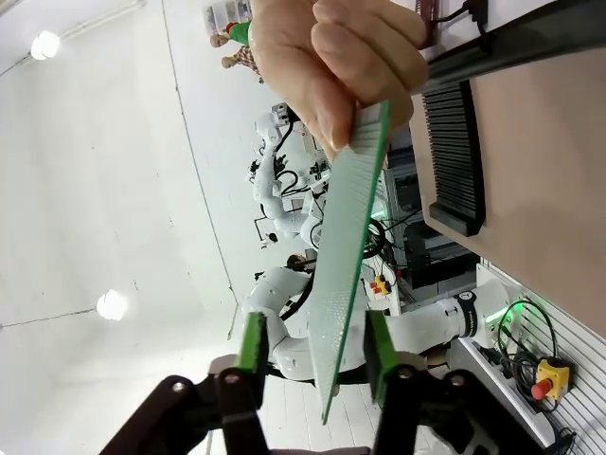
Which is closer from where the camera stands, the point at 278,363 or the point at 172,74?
the point at 278,363

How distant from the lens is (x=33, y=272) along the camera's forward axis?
448.5 cm

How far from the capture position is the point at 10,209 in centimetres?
410.7

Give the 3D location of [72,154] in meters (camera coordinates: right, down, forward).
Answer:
(-3.441, -1.175, 4.149)

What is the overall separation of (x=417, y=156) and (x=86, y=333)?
6.407 m

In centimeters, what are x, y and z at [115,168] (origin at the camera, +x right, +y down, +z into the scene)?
(-273.0, -95.6, 436.5)

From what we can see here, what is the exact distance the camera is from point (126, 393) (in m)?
3.764

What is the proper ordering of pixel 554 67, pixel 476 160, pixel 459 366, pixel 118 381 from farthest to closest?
pixel 118 381, pixel 459 366, pixel 476 160, pixel 554 67

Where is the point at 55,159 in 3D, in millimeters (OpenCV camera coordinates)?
(-3770, -1128, 4110)

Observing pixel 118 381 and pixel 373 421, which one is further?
pixel 118 381

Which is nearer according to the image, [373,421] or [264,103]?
[373,421]

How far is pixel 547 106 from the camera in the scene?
0.368 meters

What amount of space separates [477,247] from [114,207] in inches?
199.41

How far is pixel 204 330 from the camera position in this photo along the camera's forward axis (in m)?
5.030

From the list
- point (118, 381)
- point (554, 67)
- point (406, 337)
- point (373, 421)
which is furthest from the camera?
point (118, 381)

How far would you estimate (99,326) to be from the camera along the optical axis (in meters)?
5.428

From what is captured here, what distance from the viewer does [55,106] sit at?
151.49 inches

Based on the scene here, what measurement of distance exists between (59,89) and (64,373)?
14.480 feet

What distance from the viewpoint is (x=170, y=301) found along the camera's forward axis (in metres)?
5.307

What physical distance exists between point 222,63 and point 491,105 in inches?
166.00

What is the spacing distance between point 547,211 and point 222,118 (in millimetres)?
4522

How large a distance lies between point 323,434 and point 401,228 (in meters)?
2.273

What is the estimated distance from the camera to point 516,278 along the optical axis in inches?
21.64
